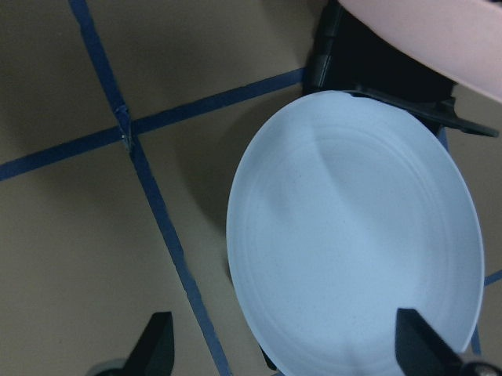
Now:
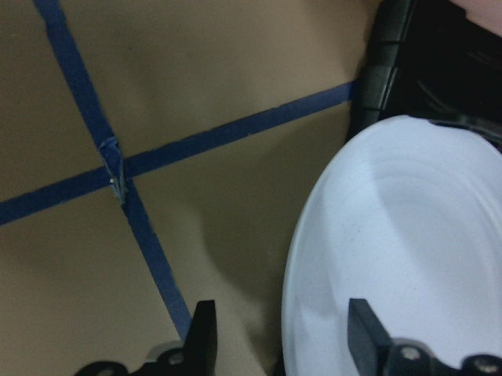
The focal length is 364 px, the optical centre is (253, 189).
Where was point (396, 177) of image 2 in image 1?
[334, 138]
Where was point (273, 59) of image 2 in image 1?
[241, 50]
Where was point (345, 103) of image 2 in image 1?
[298, 83]
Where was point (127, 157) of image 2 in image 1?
[134, 120]
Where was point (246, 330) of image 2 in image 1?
[223, 258]
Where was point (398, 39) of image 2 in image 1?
[332, 34]
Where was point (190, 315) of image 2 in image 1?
[180, 242]
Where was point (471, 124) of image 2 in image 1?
[367, 90]
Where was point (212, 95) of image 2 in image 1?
[195, 76]
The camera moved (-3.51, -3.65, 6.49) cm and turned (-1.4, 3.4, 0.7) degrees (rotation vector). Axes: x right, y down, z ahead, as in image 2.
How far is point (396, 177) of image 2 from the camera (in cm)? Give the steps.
In image 1: (334, 138)
Lens distortion: small
Corrected for the turn = (334, 138) rotated by (1.4, -3.4, -0.7) degrees = (311, 129)
Disparity in x = 311 - 396 = -85 px
Pixels from centre = 311 - 253 = 58 px
Depth = (focal length * move right - pixels from centre * move ahead) / disparity = (364 * (-3.51) - 58 * 6.49) / (-85) = (-1277.64 - 376.42) / (-85) = -1654.06 / (-85) = 19.5 cm
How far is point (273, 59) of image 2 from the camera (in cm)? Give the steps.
In image 1: (241, 50)
Lens distortion: small
Corrected for the turn = (241, 50) rotated by (1.4, -3.4, -0.7) degrees = (217, 39)
Disparity in x = 217 - 273 = -56 px
Pixels from centre = 217 - 253 = -36 px
Depth = (focal length * move right - pixels from centre * move ahead) / disparity = (364 * (-3.51) - (-36) * 6.49) / (-56) = (-1277.64 - (-233.64)) / (-56) = -1044 / (-56) = 18.6 cm
